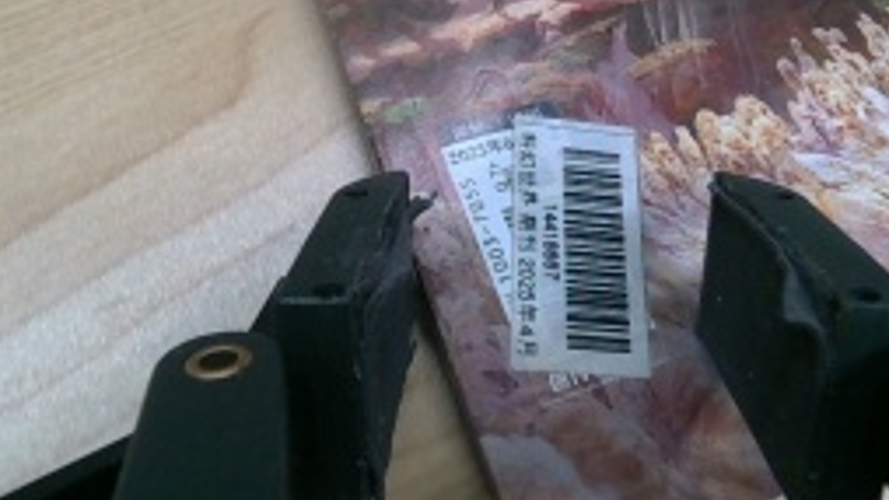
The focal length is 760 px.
Measure longest side of the white barcode sticker located at [575, 305]. In mm, please. Format: JSON
Answer:
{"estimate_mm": 34}
Width across the white barcode sticker located at [575, 305], please. In mm, please. Format: JSON
Answer:
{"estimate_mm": 16}
Tell me the distance from the camera to the white barcode sticker located at [575, 305]. In mm, please. Format: JSON
Answer:
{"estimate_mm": 95}
